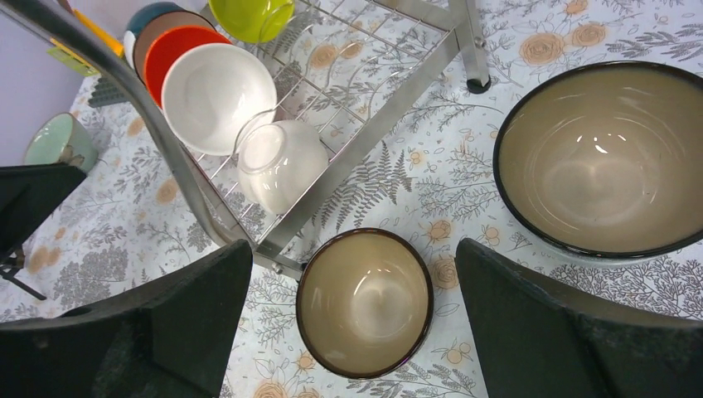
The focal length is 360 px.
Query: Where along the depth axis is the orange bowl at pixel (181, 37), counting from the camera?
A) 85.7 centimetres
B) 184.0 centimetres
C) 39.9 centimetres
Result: C
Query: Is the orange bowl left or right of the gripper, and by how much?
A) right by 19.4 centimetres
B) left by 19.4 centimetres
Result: B
